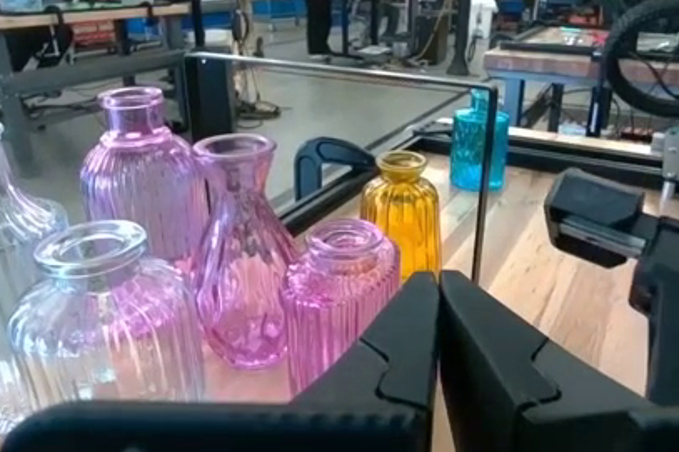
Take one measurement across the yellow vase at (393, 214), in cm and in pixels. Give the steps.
Real size ≈ 5.5 cm
Edges: (361, 216), (439, 213)
Size in pixels = √((439 − 361)² + (216 − 213)²) = 78 px
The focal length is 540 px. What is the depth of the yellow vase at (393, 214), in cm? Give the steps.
Depth = focal length × real size ÷ size in pixels = 540 × 5.5 ÷ 78 = 38.1 cm
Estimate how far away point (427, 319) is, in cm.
8.1
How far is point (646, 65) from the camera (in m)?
1.50
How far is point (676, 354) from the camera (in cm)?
18.4
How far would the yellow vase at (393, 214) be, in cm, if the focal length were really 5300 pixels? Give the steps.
Depth = focal length × real size ÷ size in pixels = 5300 × 5.5 ÷ 78 = 373.7 cm
